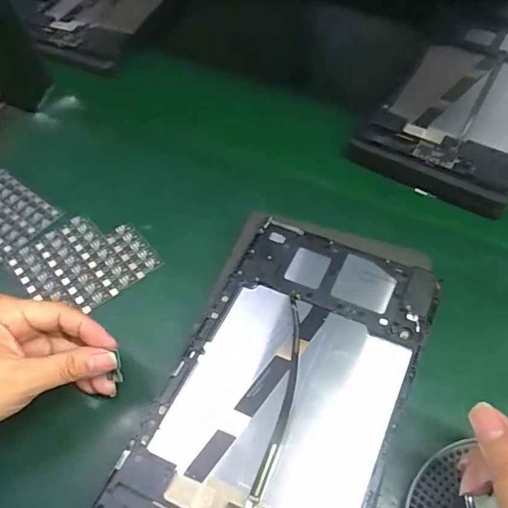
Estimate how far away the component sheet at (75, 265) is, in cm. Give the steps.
Endpoints: (30, 297), (135, 229)
True size ≈ 10.7 cm
Apparent size = sqrt((135 - 30)^2 + (297 - 229)^2) = 125 px
Focal length ≈ 450 px
Depth = focal length * true size / apparent size = 450 * 10.7 / 125 = 38.5 cm
